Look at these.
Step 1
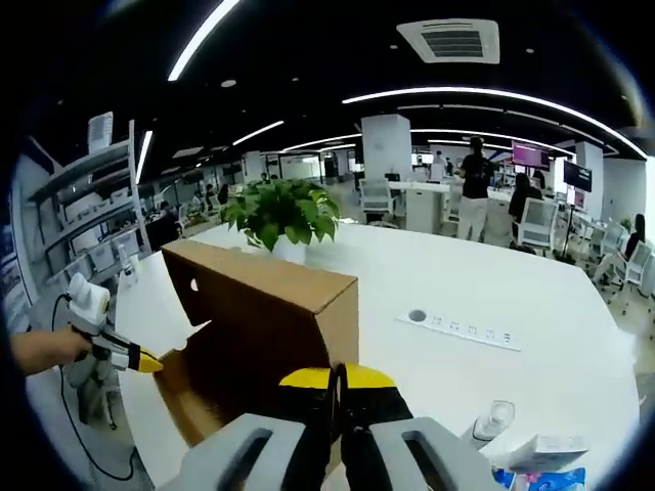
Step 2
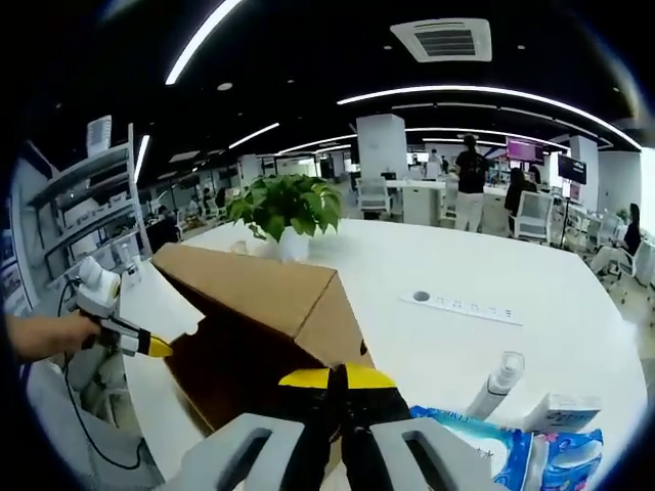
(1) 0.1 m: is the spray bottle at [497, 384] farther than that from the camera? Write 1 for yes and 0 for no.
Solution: 1
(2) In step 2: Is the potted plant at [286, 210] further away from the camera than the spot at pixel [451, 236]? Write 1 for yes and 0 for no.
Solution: 0
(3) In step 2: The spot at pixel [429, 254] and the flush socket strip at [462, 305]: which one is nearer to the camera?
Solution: That would be the flush socket strip at [462, 305].
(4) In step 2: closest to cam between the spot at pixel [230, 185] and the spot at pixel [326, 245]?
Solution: The spot at pixel [326, 245] is closest.
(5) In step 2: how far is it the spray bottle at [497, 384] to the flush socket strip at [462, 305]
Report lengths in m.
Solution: I'd say 0.29 m.
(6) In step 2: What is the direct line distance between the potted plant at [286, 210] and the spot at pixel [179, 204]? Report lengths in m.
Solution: They're about 6.19 m apart.
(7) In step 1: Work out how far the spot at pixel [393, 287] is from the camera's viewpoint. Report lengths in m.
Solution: 0.56 m, roughly.
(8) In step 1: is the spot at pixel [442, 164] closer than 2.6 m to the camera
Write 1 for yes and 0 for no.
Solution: 0
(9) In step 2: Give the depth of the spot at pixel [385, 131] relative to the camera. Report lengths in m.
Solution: Around 4.58 m.
